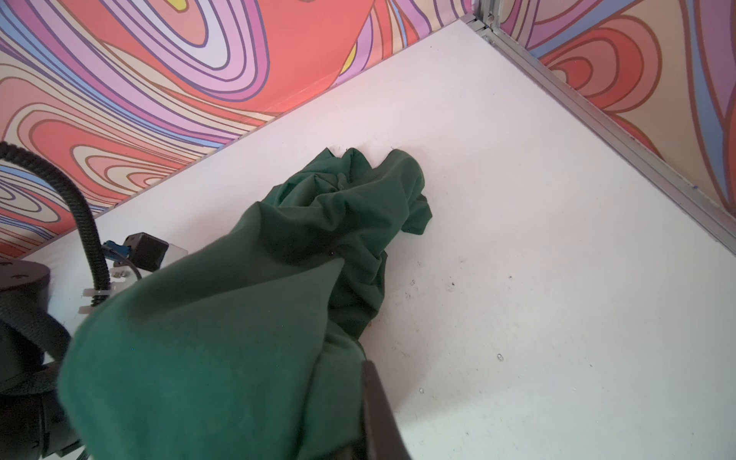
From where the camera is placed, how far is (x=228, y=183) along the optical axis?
44.6cm

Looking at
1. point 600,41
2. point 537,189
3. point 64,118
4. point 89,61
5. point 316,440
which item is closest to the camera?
point 316,440

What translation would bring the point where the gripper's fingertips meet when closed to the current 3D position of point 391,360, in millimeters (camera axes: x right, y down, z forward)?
(39, 73, 166)

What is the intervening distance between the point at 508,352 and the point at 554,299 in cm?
6.4

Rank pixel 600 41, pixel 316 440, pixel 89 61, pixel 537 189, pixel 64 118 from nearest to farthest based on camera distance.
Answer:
pixel 316 440 < pixel 537 189 < pixel 600 41 < pixel 89 61 < pixel 64 118

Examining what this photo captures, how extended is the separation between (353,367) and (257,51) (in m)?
0.49

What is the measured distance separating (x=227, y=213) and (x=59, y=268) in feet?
1.24

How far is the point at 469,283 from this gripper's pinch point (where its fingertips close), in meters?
0.21

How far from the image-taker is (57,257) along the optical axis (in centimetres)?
50.8

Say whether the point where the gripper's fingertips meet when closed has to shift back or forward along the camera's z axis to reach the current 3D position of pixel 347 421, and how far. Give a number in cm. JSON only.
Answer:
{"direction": "back", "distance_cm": 2.9}

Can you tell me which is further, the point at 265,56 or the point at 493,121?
the point at 265,56

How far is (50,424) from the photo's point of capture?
0.16m

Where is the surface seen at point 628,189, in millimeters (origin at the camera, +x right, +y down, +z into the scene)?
(279, -38, 261)

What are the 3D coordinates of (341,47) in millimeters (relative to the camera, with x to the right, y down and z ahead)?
(-21, -300, 455)

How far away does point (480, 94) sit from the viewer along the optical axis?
36.5 cm

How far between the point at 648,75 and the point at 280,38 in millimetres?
484

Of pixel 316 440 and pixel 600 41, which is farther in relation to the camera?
pixel 600 41

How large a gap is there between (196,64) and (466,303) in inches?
20.06

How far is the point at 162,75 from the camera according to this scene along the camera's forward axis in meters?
0.41

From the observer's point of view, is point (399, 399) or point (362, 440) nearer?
point (362, 440)

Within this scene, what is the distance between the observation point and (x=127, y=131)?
45.7cm

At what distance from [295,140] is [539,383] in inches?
16.93

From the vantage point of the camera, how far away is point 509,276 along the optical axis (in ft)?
0.85

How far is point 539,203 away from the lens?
27.9 centimetres

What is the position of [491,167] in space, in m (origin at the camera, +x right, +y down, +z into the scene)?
(0.168, -0.071, 0.314)

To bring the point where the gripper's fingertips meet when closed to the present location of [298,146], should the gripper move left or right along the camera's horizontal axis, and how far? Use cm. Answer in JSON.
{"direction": "left", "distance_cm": 9.2}

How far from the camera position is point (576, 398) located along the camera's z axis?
20.9 cm
